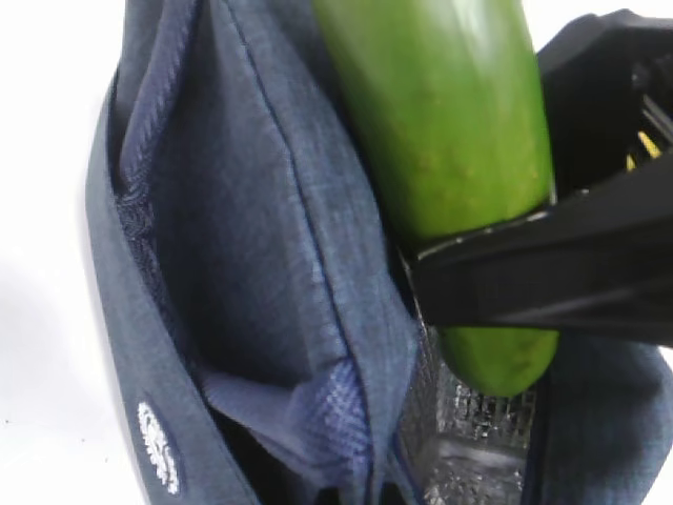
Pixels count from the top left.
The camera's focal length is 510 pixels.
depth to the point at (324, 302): 3.0 inches
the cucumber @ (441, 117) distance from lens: 2.9 inches
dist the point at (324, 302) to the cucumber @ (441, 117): 1.3 inches
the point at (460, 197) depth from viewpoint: 3.1 inches
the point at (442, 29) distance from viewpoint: 2.7 inches
